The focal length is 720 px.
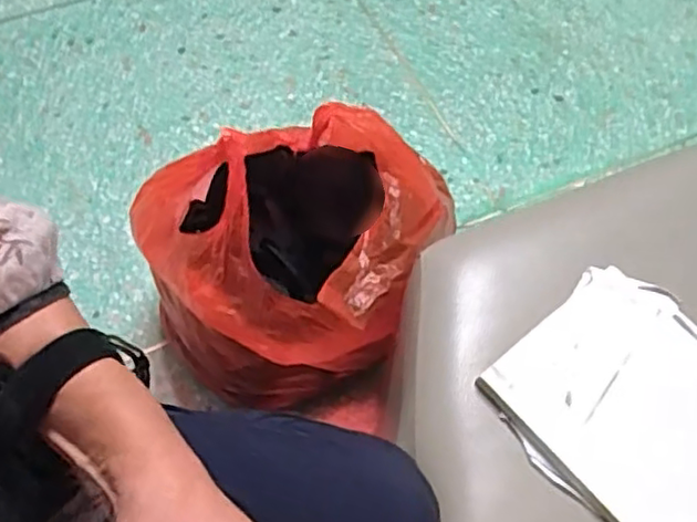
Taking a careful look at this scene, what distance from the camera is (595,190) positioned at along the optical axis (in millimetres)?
701

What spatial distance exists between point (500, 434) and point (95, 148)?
80.3cm

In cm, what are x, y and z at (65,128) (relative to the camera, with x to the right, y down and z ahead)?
(-44.0, -20.6, 111.5)

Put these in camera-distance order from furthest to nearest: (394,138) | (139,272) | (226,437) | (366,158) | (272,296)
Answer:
1. (139,272)
2. (366,158)
3. (394,138)
4. (272,296)
5. (226,437)

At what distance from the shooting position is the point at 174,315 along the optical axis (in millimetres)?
853

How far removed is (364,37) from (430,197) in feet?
1.914

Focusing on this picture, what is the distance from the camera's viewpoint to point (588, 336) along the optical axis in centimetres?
58.5

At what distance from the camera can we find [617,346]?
58.1cm

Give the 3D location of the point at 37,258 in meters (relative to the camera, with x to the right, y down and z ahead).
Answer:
(-0.156, -0.001, 0.358)

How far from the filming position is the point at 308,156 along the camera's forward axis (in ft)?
2.970

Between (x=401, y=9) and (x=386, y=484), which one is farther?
(x=401, y=9)

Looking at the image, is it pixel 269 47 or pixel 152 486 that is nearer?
pixel 152 486

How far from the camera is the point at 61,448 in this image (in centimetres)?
35.2

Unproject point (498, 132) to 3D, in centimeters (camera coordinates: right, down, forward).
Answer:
(24.2, -20.8, 115.7)

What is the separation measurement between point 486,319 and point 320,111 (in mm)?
278

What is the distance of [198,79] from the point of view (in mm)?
1177

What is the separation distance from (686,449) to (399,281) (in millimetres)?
288

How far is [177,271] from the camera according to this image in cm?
68.9

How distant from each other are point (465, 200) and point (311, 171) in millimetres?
291

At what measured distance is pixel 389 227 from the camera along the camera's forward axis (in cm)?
70.9

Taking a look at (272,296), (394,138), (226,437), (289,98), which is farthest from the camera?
(289,98)

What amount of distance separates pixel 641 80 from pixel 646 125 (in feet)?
0.308

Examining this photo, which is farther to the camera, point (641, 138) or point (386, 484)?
point (641, 138)
